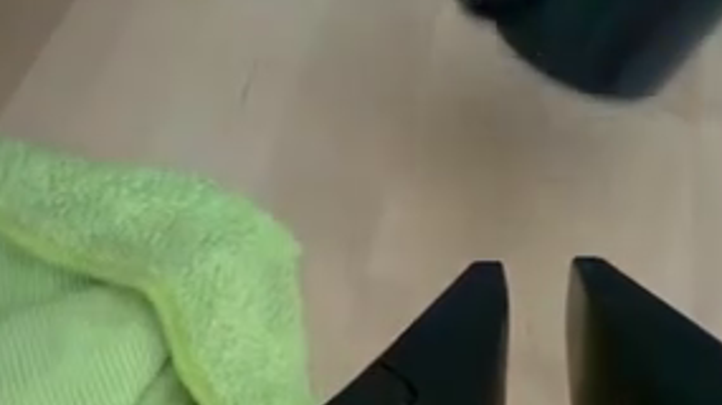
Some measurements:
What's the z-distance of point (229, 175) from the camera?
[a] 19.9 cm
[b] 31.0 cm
b
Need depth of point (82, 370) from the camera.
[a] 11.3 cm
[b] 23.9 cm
b
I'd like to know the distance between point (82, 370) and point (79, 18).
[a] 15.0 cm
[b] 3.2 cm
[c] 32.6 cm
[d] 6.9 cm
a
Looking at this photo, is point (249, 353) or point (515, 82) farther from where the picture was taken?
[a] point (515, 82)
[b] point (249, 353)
a
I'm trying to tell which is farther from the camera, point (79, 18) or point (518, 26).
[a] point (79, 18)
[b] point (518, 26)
a
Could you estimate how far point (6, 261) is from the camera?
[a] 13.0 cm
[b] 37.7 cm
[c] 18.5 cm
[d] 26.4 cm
d
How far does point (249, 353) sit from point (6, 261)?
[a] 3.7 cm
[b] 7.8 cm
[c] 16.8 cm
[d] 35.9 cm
b
